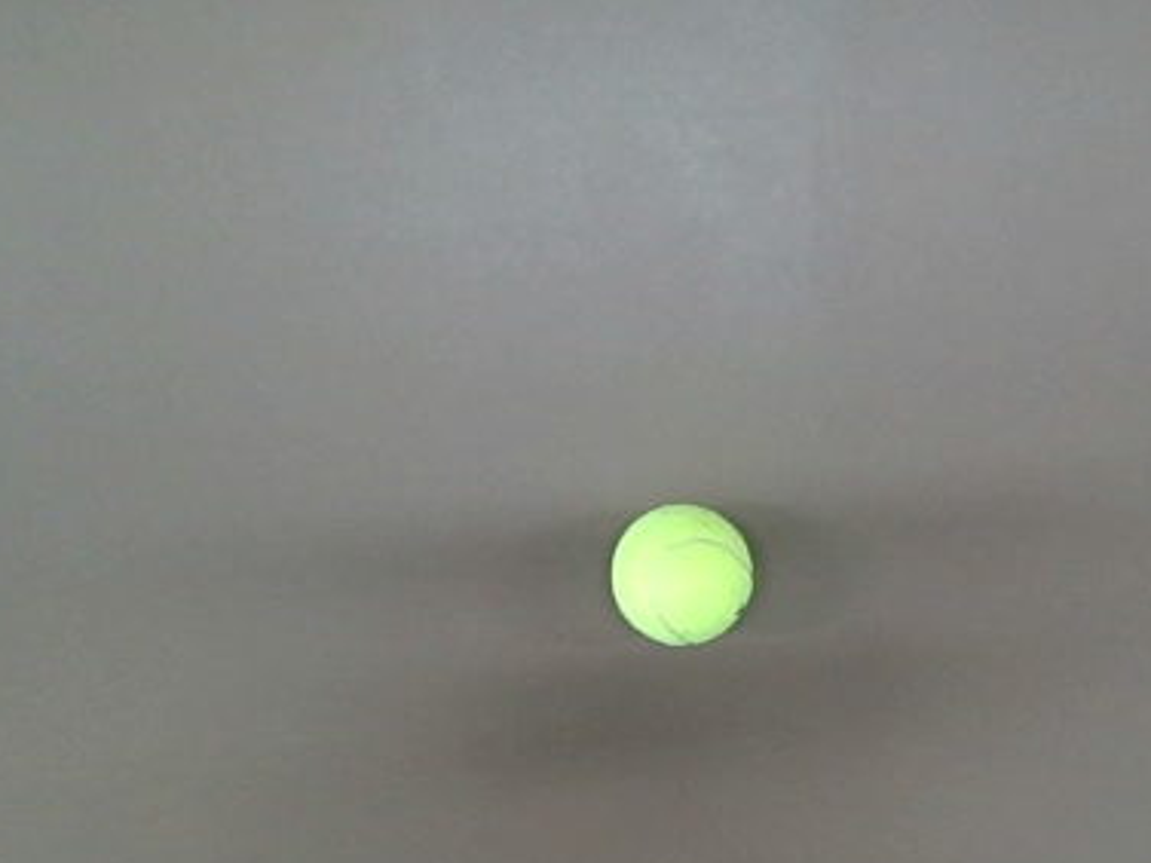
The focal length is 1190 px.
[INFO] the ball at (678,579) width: 66 mm.
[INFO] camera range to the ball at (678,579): 536 mm.
